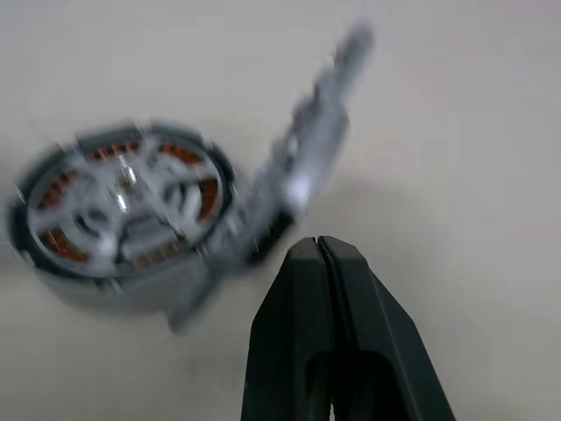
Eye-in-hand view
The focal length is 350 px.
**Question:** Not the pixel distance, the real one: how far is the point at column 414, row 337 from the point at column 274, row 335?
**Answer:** 2.5 cm.

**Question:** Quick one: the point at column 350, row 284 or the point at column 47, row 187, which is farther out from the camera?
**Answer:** The point at column 47, row 187.

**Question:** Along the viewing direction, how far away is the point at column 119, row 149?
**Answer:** 17.0 cm.

